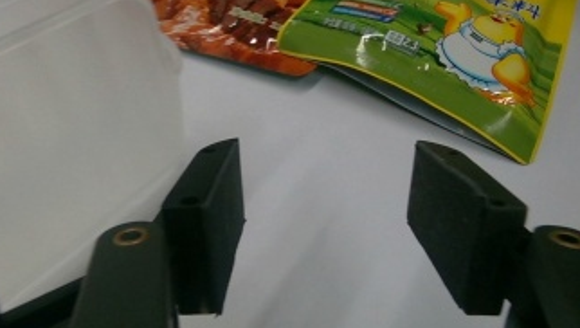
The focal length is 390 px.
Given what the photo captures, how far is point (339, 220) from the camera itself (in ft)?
0.55

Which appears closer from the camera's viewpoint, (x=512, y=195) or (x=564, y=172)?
(x=512, y=195)

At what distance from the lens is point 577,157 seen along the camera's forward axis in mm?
195

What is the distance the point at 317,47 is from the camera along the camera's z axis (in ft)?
0.69

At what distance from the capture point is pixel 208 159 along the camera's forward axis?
3.89 inches

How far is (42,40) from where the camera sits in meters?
0.09

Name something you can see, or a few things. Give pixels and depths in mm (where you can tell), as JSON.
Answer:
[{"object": "yellow spouted pouch", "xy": [451, 26], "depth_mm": 215}, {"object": "clear plastic container", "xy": [36, 134]}]

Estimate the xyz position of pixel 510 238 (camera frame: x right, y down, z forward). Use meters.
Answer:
(0.044, 0.015, 0.076)

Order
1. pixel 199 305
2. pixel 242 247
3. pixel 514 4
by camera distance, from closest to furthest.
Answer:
pixel 199 305 < pixel 242 247 < pixel 514 4

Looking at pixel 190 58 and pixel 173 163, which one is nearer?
pixel 173 163

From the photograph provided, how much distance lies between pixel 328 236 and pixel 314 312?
0.105 feet

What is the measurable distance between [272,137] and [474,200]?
0.12 m

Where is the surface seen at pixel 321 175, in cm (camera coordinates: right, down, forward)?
(1.5, 0.6, 18.0)

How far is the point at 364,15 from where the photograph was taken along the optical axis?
21.5 cm

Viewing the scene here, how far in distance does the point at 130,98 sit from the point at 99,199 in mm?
43

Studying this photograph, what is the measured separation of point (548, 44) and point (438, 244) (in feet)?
0.68

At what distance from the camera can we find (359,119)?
0.662 feet

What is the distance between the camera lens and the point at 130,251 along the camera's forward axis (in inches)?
2.81
